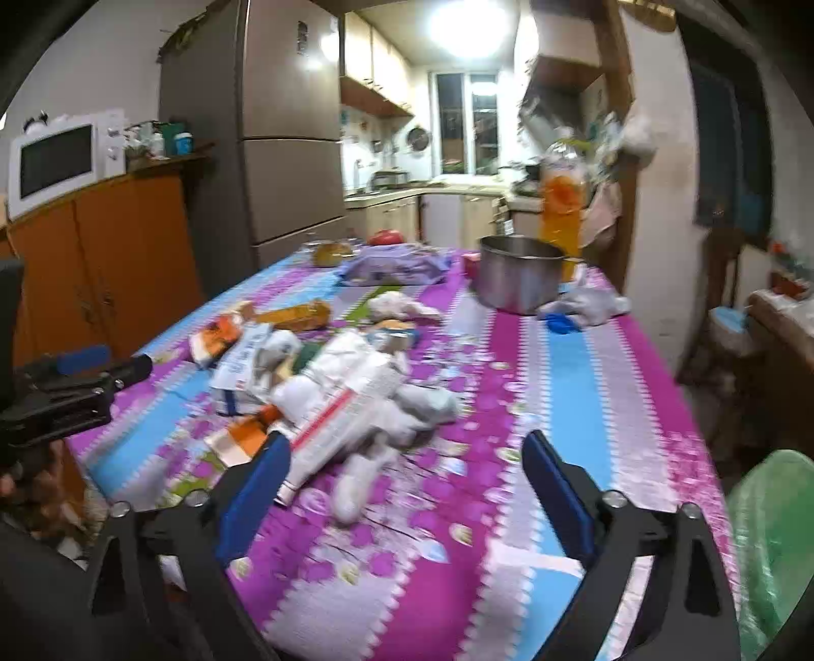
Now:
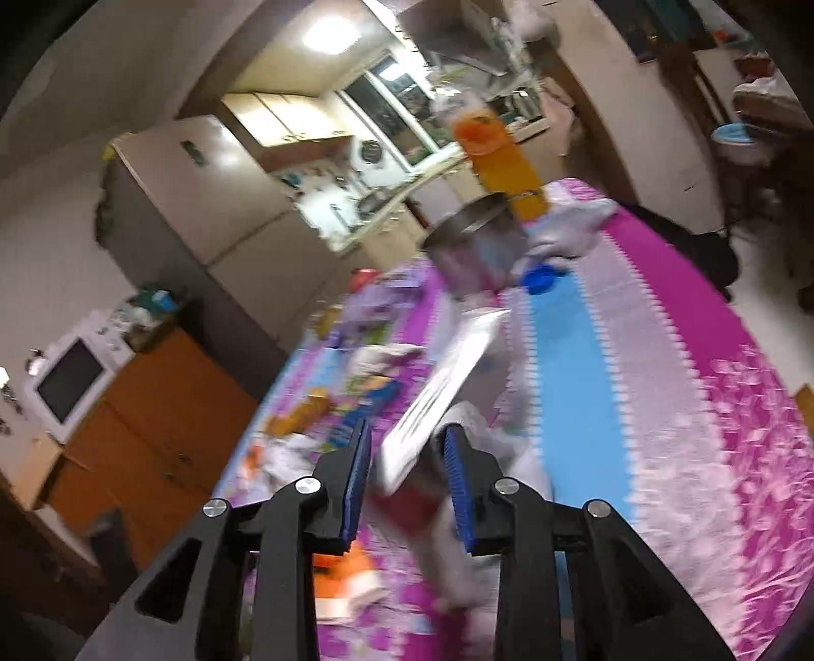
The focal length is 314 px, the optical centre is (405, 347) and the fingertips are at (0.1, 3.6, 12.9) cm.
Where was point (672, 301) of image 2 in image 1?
[653, 387]
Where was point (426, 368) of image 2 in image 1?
[445, 337]
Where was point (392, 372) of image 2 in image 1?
[409, 325]
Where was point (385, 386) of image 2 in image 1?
[405, 334]
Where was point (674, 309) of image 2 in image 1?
[652, 392]
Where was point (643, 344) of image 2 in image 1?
[629, 401]
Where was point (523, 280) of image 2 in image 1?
[545, 317]
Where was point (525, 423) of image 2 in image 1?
[537, 411]
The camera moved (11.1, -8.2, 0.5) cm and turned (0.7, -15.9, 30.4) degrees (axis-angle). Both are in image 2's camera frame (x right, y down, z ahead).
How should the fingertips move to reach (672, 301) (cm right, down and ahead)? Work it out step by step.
Match in image 1: (653, 387)
Lens distortion: too large to triangulate
Estimated depth ≈ 18.3 cm
Right of the camera ≈ 21.7 cm
Down from the camera ≈ -3.7 cm
From the fingertips = (right, down, depth) - fingertips = (21.7, -3.7, 18.3) - (0.1, 3.6, 12.9) = (21.6, -7.3, 5.4) cm
Between the fingers? no
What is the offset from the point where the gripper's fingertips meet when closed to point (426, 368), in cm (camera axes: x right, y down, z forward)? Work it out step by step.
Match in image 1: (445, 337)
Lens distortion: small
Without the rotation = (445, 337) rotated by (-0.7, 15.9, -30.4) degrees = (524, 296)
Shift in x = 524 - 426 = 98 px
Pixels from centre = 524 - 405 = 119 px
Depth = (focal length × move right - pixels from centre × move ahead) / shift = (314 × 11.1 - 119 × 0.5) / 98 = (3485.4 - 59.5) / 98 = 3425.9 / 98 = 35.0 cm
Right of the camera = (x - centre x) × depth / focal length = (426 - 405) × 35.0 / 314 = 2.3 cm
Down from the camera = (y - centre y) × depth / focal length = (368 - 347) × 35.0 / 314 = 2.3 cm
From the fingertips = (right, down, depth) - fingertips = (2.3, 2.3, 35.0) - (0.1, 3.6, 12.9) = (2.2, -1.3, 22.1) cm
Between the fingers? no
